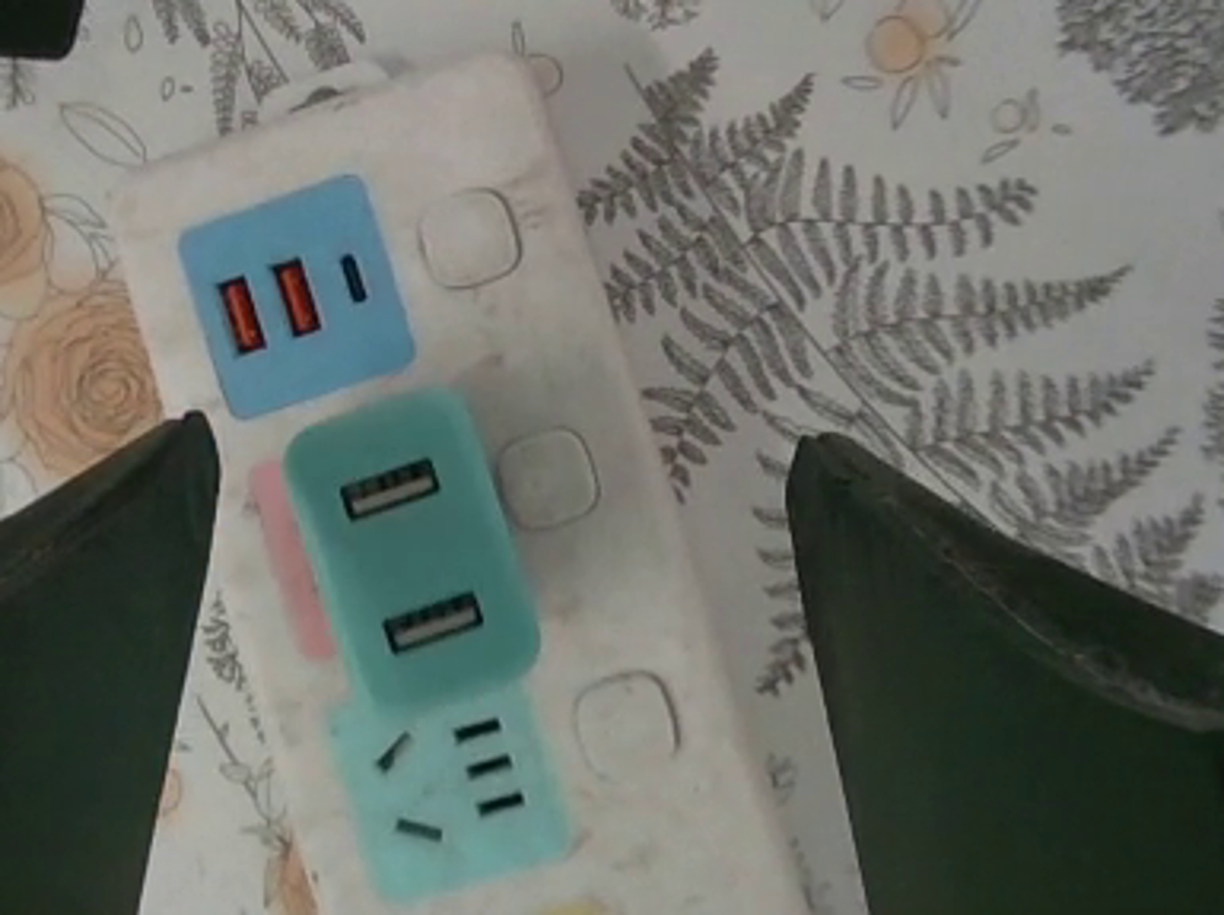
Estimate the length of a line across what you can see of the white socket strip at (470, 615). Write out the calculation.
Physical span ≈ 7.6 cm
Opposite edges: (254, 681), (686, 550)
Span in pixels = √((686 - 254)² + (681 - 550)²) = 451 px
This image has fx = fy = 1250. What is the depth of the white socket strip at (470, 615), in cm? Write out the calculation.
Distance from the camera = focal length × physical span / span in pixels = 1250 × 7.6 / 451 = 21.1 cm
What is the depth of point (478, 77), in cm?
21.1
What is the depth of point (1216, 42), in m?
0.230
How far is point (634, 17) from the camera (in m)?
0.239
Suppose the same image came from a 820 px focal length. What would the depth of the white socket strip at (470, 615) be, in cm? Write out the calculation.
Distance from the camera = focal length × physical span / span in pixels = 820 × 7.6 / 451 = 13.8 cm
